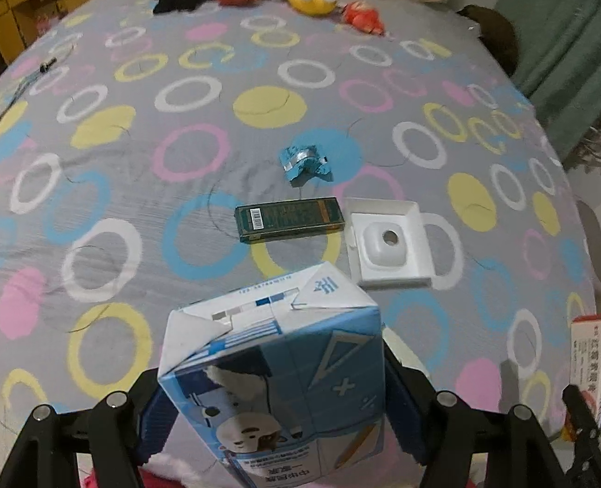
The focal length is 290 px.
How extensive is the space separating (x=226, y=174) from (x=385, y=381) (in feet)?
1.01

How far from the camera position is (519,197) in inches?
17.42

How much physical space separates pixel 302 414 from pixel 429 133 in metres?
0.51

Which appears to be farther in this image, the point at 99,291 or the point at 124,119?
the point at 124,119

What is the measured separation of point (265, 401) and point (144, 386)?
0.04 metres

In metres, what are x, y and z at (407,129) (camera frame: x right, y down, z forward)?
(0.185, -0.200, 0.438)

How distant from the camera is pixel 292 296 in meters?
0.09

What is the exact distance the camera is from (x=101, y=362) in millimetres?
221

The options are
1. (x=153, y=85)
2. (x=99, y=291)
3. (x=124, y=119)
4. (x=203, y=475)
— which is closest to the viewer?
(x=203, y=475)

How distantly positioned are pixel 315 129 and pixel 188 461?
44.5 centimetres

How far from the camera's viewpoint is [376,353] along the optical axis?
77 millimetres

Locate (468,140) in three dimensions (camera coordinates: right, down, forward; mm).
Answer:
(334, -211, 471)

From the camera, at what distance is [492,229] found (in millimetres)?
388

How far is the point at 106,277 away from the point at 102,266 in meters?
0.01

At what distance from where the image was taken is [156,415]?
0.07 meters

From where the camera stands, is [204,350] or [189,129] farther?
[189,129]

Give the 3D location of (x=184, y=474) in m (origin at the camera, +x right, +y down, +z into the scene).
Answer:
(-0.115, 0.233, 0.200)

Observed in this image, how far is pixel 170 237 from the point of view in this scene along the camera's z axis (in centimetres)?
29.1

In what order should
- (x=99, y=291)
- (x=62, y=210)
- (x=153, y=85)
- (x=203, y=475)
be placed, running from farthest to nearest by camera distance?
(x=153, y=85) > (x=62, y=210) > (x=99, y=291) > (x=203, y=475)

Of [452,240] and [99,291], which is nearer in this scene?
[99,291]

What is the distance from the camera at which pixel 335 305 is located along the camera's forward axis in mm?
78

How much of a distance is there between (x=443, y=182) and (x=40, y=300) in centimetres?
58.3

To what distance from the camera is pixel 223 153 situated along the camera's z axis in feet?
1.14
